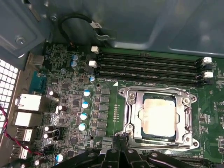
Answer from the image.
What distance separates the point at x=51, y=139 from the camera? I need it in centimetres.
The point at x=51, y=139 has a depth from the camera of 16.8 cm.

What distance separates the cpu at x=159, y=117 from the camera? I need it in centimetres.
The cpu at x=159, y=117 has a depth from the camera of 16.9 cm.

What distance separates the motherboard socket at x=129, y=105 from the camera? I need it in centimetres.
The motherboard socket at x=129, y=105 has a depth from the camera of 17.5 cm.

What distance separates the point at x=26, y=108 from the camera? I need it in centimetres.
The point at x=26, y=108 has a depth from the camera of 14.8 cm.

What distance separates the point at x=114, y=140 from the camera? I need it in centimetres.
The point at x=114, y=140 has a depth from the camera of 13.8 cm.

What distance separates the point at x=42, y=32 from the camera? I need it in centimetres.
The point at x=42, y=32 has a depth from the camera of 14.1 cm.

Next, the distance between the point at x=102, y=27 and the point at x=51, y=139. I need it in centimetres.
The actual distance between the point at x=102, y=27 and the point at x=51, y=139 is close to 14.9 cm.

